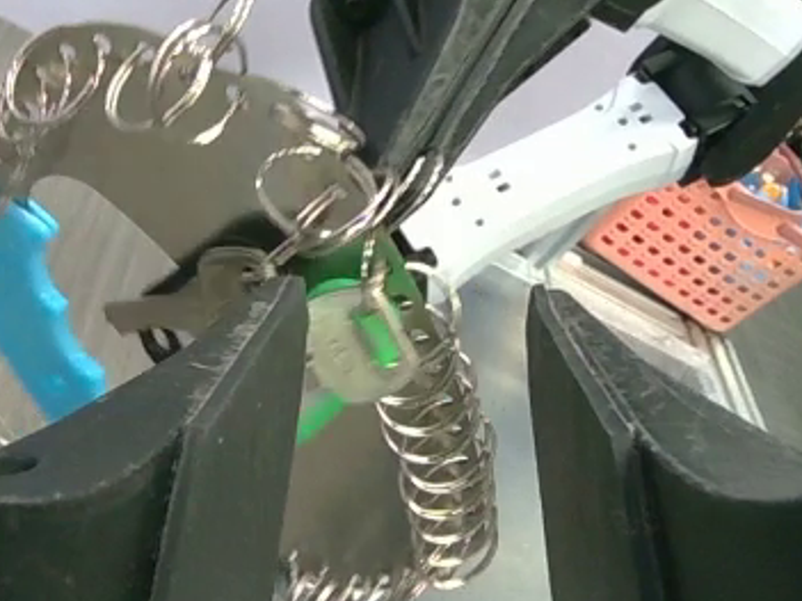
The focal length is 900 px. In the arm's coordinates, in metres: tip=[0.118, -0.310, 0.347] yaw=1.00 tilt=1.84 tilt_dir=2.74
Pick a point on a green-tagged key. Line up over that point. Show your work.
Green-tagged key: at (346, 332)
Spot straight below the gripper: below the picture
Offset right in the picture: about 0.003 m
Offset up in the picture: about 0.022 m
Picture right, in the arm's axes = (cos(yaw), sin(yaw)) = (cos(1.00), sin(1.00)) = (0.540, 0.841)
Picture up, in the arm's axes = (-sin(yaw), cos(yaw)) = (-0.841, 0.540)
Move = offset right * picture right + offset up * picture up = 0.003 * (0.540, 0.841) + 0.022 * (-0.841, 0.540) = (-0.017, 0.014) m
Target = tip + move = (0.118, -0.310) + (-0.017, 0.014) = (0.101, -0.296) m
Length of the move = sqrt((-0.017)^2 + 0.014^2) = 0.022 m
Lined up already (within 0.02 m)? 0.022 >= 0.02, so no
